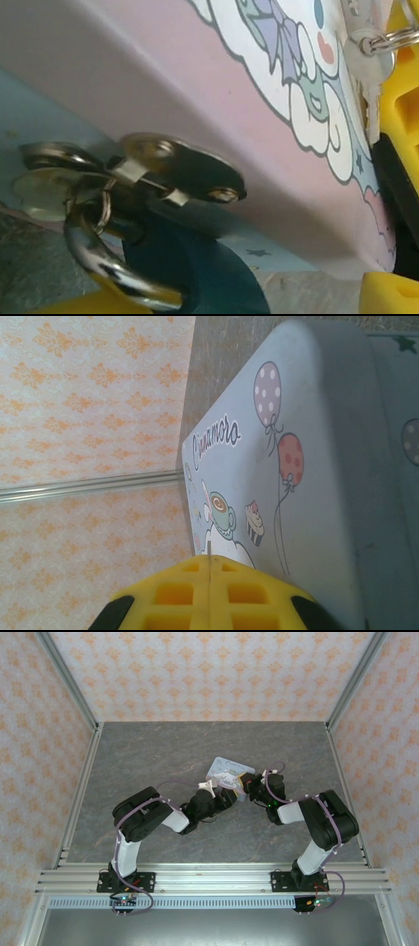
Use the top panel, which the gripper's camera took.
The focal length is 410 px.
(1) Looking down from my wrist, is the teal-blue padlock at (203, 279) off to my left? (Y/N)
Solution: Y
